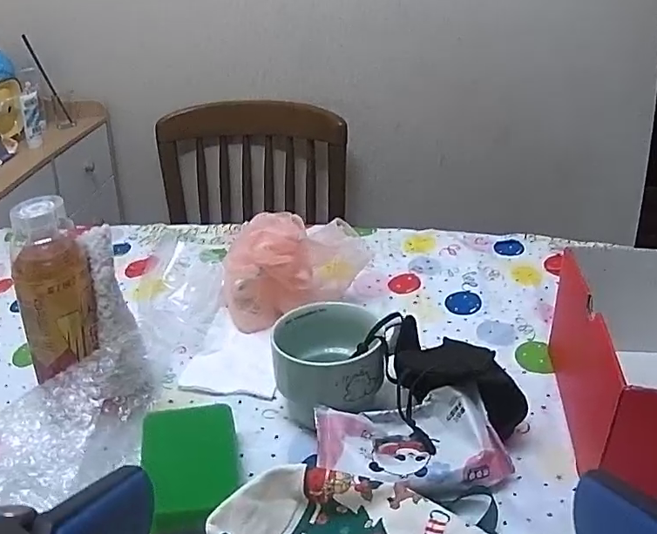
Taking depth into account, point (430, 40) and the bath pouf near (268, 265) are 907 mm apart.
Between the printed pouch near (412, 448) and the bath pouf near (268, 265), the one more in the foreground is the printed pouch.
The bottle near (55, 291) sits 443 mm from the camera.
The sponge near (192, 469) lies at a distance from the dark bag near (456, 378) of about 191 mm.
